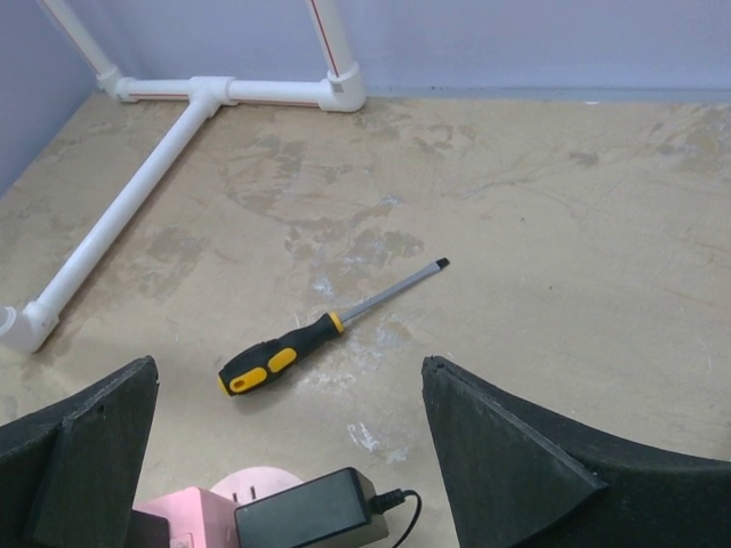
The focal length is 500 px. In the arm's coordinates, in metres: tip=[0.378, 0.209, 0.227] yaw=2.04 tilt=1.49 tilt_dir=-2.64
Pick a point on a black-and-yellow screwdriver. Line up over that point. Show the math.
Black-and-yellow screwdriver: at (264, 360)
Spot straight below the gripper: (395, 507)
Error right in the picture ≈ -0.084 m
Error up in the picture ≈ 0.111 m
Picture right, in the arm's axes = (cos(yaw), sin(yaw)) = (cos(2.04), sin(2.04)) = (-0.452, 0.892)
Picture up, in the arm's axes = (-sin(yaw), cos(yaw)) = (-0.892, -0.452)
Move = error right · picture right + error up · picture up = -0.084 · (-0.452, 0.892) + 0.111 · (-0.892, -0.452) = (-0.061, -0.125) m
Target = tip + move = (0.378, 0.209) + (-0.061, -0.125) = (0.317, 0.084) m
Distance to move = √((-0.061)² + (-0.125)²) = 0.139 m
Lined up before moving (within 0.02 m)? 0.139 ≥ 0.02, so no
